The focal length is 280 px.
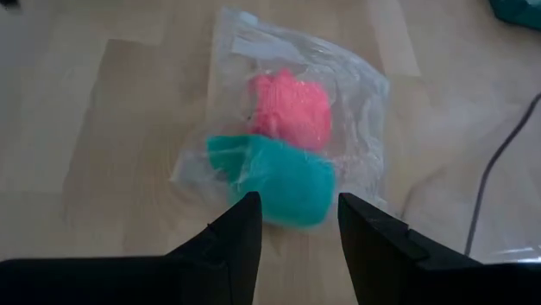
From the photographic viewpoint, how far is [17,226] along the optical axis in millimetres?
168

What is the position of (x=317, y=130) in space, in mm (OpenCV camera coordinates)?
(31, -15, 188)

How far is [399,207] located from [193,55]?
0.710 feet

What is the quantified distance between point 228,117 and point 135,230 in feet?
0.346

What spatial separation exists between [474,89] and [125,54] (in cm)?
35.2

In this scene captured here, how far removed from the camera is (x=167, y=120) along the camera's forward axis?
21.7cm

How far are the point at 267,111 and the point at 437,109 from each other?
0.648ft

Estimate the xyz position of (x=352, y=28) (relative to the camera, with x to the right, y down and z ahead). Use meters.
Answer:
(0.090, -0.135, 0.306)

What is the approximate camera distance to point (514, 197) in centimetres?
24.9

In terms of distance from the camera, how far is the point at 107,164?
0.636ft

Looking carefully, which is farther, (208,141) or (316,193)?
(208,141)

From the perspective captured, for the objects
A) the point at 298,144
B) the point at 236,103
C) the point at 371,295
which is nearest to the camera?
the point at 371,295

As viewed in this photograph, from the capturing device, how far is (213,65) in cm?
24.8

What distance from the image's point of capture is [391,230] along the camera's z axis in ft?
0.237

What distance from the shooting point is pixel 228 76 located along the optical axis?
0.246 metres

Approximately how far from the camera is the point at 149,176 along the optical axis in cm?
19.6

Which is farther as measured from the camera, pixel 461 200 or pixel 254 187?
pixel 461 200
